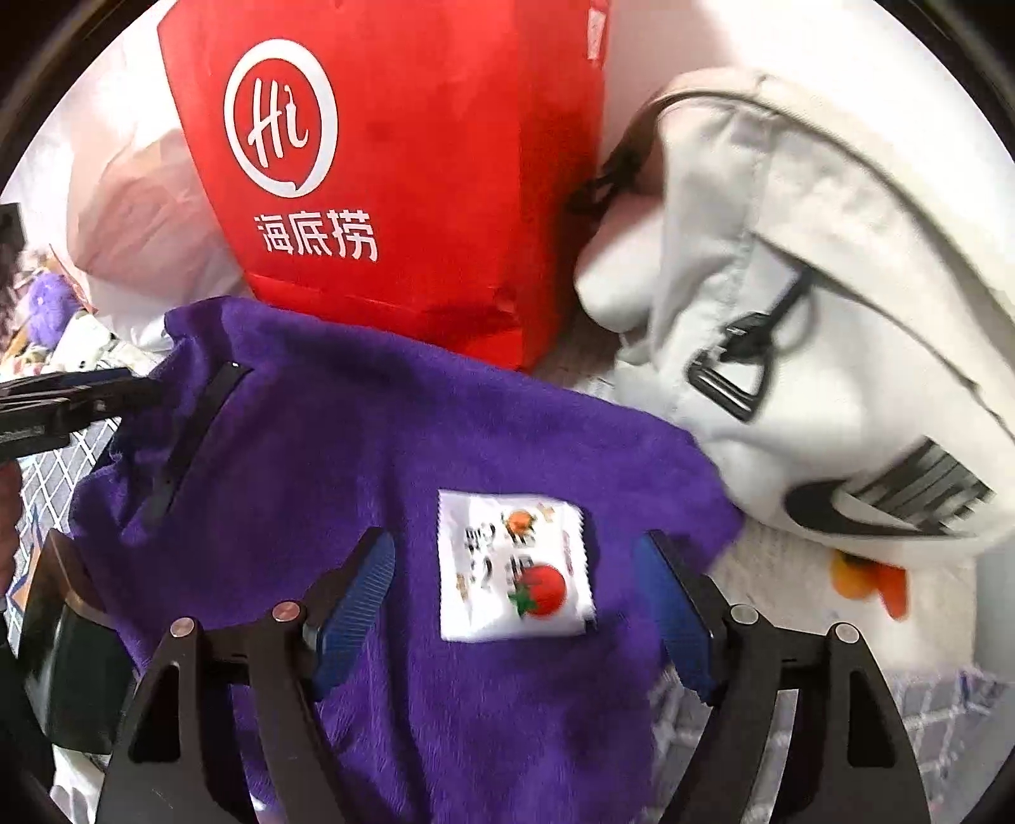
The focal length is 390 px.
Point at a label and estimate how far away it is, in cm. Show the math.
Pixel: (513, 568)
Edge pixels: (439, 567), (587, 563)
Span in the image = sqrt((587 - 439)^2 + (567 - 563)^2) = 148 px
Physical span: about 6.0 cm
Distance = focal length * physical span / span in the image = 390 * 6.0 / 148 = 15.8 cm
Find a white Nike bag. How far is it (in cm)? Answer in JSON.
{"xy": [825, 354], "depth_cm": 10.2}
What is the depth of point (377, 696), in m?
0.121
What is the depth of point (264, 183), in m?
0.135
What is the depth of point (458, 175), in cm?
11.4
